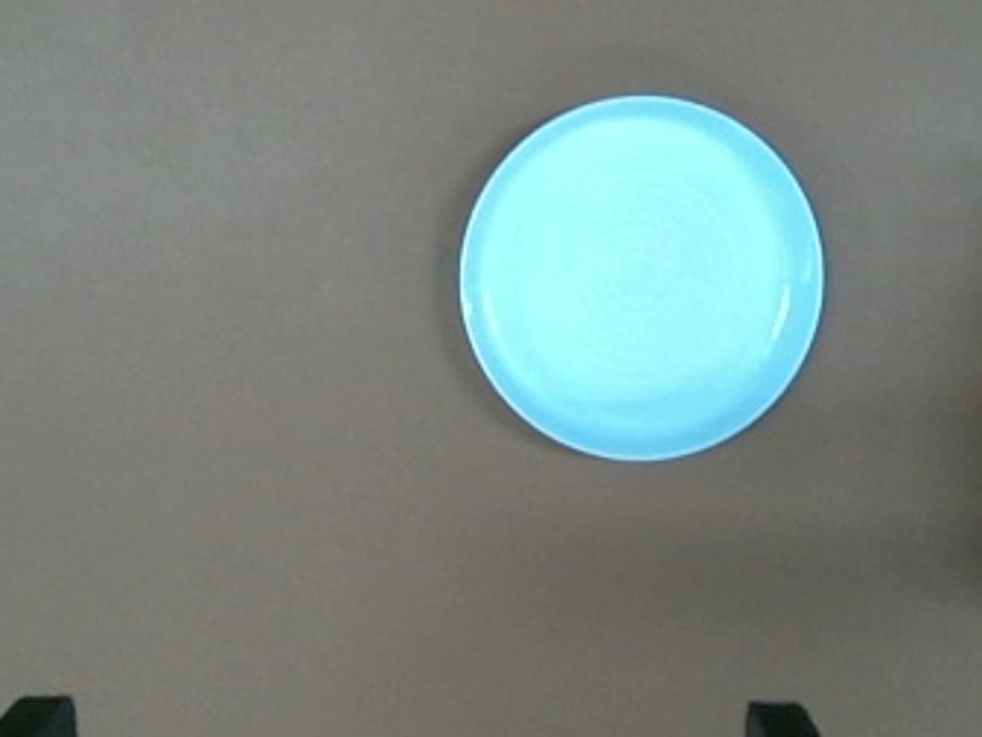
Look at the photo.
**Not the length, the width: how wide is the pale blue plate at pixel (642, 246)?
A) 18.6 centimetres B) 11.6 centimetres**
A

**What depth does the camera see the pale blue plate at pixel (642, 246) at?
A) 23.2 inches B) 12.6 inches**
A

